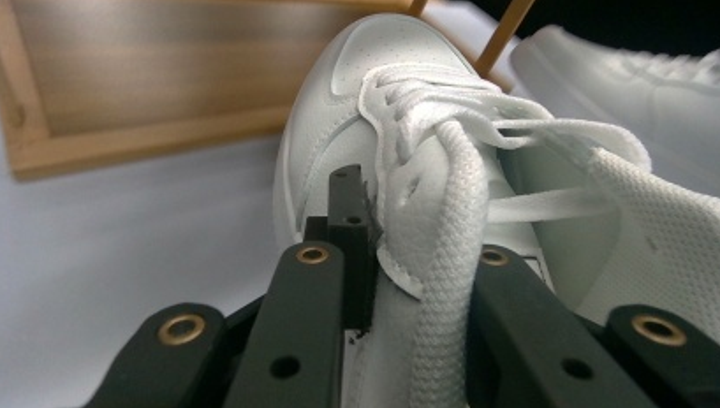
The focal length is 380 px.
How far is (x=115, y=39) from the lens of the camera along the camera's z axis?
0.961 ft

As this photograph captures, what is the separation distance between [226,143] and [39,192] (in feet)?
0.35

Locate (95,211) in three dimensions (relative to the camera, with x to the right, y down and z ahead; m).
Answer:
(-0.142, 0.004, 0.202)

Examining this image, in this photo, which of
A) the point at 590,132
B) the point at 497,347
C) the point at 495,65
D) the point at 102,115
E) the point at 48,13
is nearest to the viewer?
the point at 497,347

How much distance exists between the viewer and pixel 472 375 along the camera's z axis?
7.1 centimetres

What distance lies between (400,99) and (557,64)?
0.849ft

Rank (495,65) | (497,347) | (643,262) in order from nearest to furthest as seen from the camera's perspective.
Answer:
1. (497,347)
2. (643,262)
3. (495,65)

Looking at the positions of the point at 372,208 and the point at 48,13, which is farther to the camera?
the point at 48,13

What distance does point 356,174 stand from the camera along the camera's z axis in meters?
0.11

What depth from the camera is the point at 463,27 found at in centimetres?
56.4

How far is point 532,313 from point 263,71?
31.5 centimetres

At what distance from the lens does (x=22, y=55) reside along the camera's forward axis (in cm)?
25.1

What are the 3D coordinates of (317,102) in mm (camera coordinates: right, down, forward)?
(-19, -44, 167)

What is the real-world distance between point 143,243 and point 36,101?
0.402 feet

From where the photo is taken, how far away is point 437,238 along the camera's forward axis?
0.08 m

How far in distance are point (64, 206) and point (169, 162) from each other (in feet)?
0.20

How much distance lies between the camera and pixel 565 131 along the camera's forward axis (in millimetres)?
118

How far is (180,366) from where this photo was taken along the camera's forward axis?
0.05 metres

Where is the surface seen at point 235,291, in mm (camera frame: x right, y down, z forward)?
(-66, 46, 199)

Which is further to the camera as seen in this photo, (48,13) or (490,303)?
(48,13)

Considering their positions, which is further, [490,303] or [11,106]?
[11,106]

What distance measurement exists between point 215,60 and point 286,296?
0.995 feet

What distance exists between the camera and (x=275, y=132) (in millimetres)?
284
